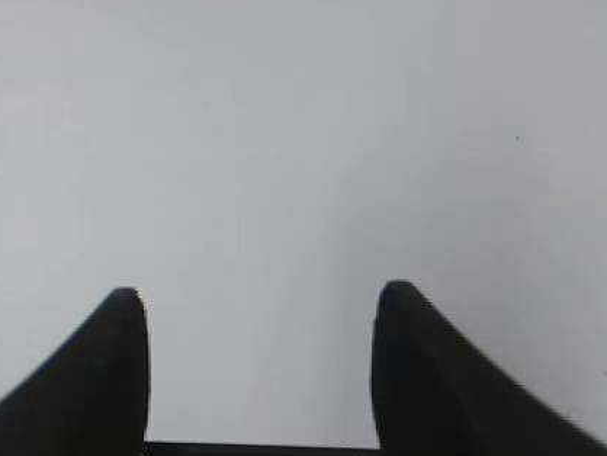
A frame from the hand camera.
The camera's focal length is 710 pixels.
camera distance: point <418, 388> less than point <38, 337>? yes
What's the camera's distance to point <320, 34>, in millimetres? 357
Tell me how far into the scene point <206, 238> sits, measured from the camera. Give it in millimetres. 347
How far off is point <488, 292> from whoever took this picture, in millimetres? 364
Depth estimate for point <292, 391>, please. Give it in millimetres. 350
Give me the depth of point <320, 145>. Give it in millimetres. 355
